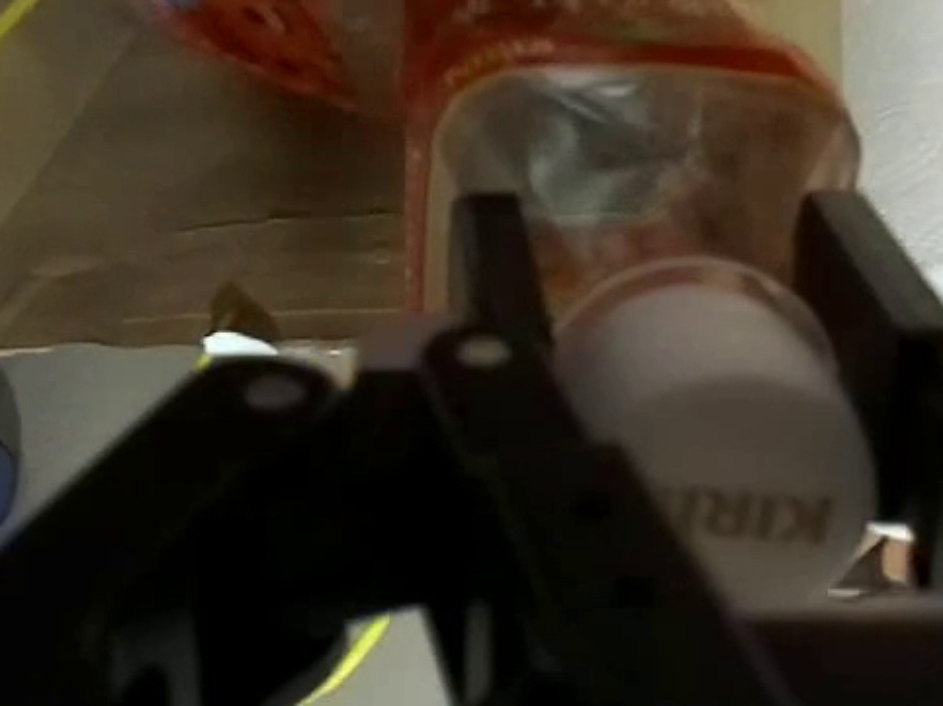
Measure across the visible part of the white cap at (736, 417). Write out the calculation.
True size ≈ 3.6 cm
Edges: (623, 277), (852, 561)
Size in the image = √((852 - 623)² + (561 - 277)²) = 365 px
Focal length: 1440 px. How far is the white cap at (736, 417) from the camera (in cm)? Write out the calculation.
Depth = focal length × true size / size in the image = 1440 × 3.6 / 365 = 14.2 cm
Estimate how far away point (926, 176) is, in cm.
50.4
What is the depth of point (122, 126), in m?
0.539
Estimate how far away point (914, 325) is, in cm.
14.0
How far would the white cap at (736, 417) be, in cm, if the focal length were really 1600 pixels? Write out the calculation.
Depth = focal length × true size / size in the image = 1600 × 3.6 / 365 = 15.8 cm
